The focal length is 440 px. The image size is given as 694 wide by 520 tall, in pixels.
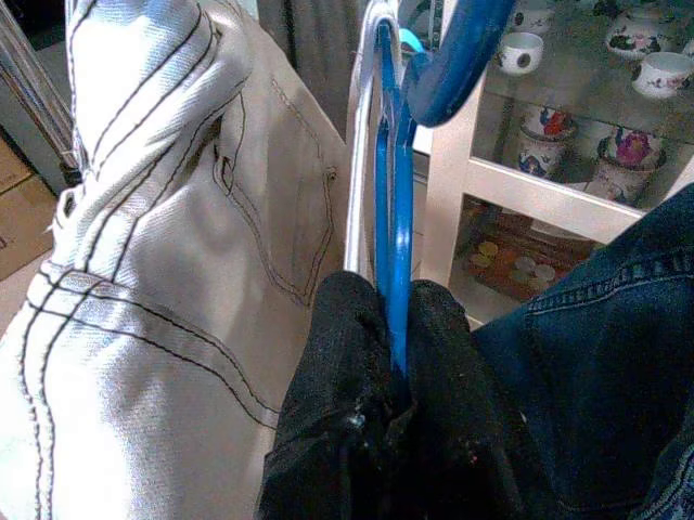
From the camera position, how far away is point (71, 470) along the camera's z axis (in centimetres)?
10.8

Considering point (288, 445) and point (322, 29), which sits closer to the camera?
point (288, 445)

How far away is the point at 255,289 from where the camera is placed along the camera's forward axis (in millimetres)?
167

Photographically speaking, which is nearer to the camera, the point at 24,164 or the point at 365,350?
the point at 365,350

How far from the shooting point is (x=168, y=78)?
0.11 meters

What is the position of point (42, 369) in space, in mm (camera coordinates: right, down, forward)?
(-74, 28, 107)

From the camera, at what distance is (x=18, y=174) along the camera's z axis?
1.05 m

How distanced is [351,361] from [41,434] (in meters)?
0.09

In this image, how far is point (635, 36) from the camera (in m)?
0.56

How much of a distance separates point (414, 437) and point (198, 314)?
0.09 meters

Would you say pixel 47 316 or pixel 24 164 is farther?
pixel 24 164

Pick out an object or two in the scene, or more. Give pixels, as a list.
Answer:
- blue hanger (393,195)

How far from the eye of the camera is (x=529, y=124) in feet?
2.22

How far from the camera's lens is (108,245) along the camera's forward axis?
0.11 m

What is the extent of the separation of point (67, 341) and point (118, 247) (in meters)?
0.03

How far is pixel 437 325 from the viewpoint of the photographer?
7.4 cm

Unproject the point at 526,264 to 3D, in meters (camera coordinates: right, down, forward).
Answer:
(0.341, 0.017, 0.824)
